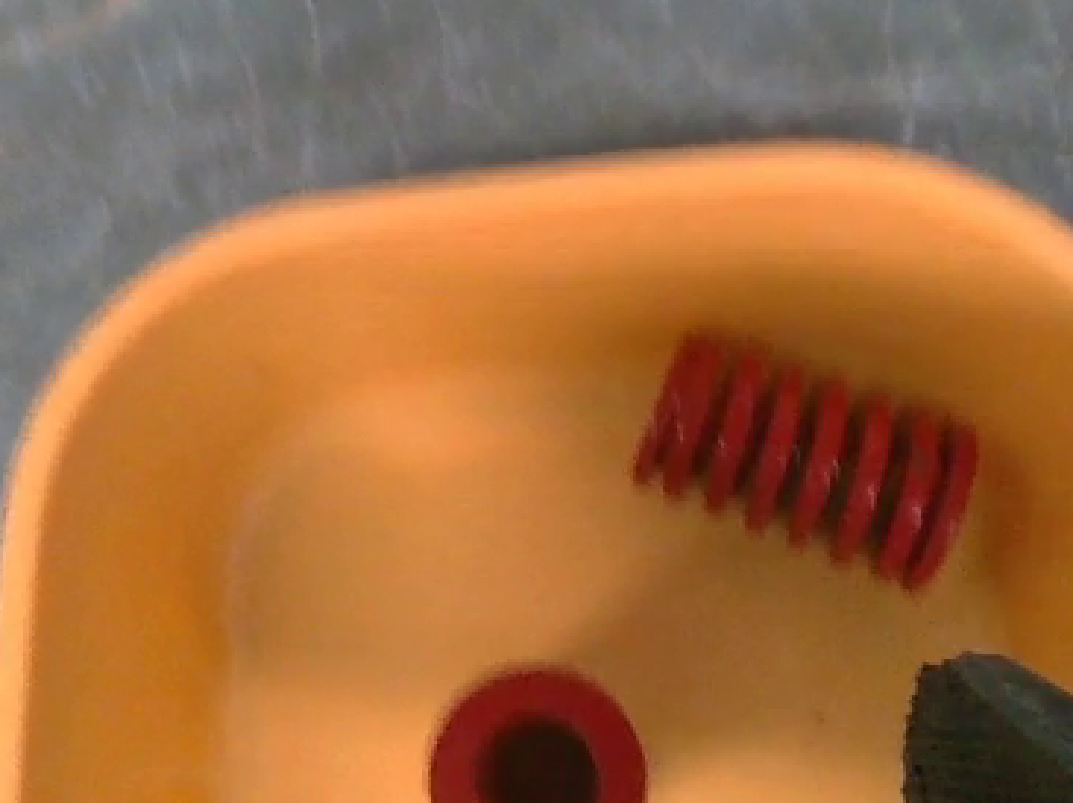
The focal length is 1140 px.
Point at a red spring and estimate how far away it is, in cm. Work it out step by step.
Location: (875, 476)
Edges: (657, 401), (961, 516)
Apparent span = sqrt((961 - 657)^2 + (516 - 401)^2) = 325 px
True span: about 5.0 cm
Distance from the camera = focal length * true span / apparent span = 1140 * 5.0 / 325 = 17.5 cm
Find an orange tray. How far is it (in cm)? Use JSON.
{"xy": [321, 482], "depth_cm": 21.6}
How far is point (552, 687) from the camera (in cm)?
19.1
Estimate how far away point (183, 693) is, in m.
0.196
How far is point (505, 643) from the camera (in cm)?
20.7
